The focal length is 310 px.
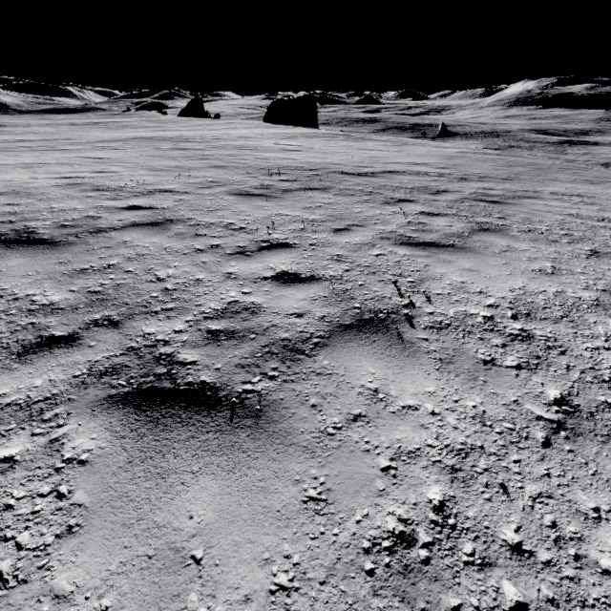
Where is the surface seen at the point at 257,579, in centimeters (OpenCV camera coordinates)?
(-20, 115, 129)

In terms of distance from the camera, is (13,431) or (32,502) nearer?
(32,502)

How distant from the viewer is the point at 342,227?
5.31 meters

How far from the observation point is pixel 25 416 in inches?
76.2

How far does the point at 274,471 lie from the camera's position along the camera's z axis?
1.68 meters

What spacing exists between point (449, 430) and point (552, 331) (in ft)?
5.86

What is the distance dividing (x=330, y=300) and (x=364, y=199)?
184 inches

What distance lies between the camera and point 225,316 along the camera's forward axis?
9.59 ft

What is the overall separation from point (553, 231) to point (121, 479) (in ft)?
23.7

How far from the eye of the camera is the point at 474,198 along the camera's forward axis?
25.2 ft

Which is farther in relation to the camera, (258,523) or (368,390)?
(368,390)

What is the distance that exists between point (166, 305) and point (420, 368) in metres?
2.44

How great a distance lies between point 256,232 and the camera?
4.92 metres

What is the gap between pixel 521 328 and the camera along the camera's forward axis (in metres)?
2.90

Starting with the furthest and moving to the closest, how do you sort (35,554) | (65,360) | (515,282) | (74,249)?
(74,249) > (515,282) > (65,360) > (35,554)

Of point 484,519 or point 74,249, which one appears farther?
point 74,249

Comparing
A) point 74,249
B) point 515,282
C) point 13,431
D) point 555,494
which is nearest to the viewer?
point 555,494

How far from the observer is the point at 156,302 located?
3.10 meters

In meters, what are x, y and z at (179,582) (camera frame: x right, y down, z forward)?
(-0.52, 1.16, 1.27)

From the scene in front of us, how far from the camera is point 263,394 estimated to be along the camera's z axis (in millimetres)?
2135

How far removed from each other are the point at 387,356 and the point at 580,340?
1862 millimetres

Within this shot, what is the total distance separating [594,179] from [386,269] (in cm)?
1355

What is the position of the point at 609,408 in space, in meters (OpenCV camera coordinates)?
(2.11, 0.71, 2.12)
